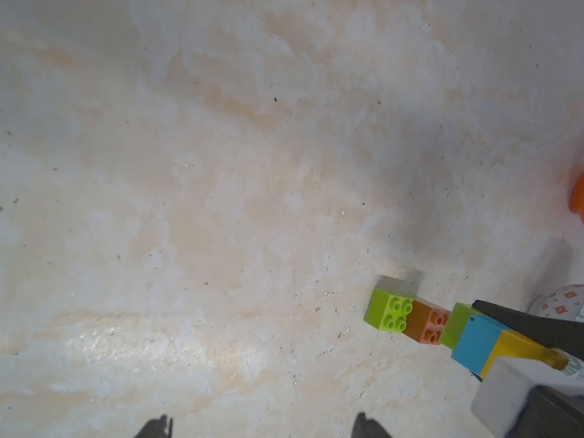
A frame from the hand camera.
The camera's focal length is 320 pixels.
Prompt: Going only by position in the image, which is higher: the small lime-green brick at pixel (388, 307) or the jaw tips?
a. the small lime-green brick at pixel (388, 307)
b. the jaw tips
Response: a. the small lime-green brick at pixel (388, 307)

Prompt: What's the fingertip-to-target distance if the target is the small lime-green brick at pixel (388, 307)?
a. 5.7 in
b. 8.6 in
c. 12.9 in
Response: b. 8.6 in

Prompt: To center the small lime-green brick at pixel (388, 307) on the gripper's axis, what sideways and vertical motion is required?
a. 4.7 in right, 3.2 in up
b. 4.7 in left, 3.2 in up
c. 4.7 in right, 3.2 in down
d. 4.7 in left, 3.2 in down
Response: c. 4.7 in right, 3.2 in down

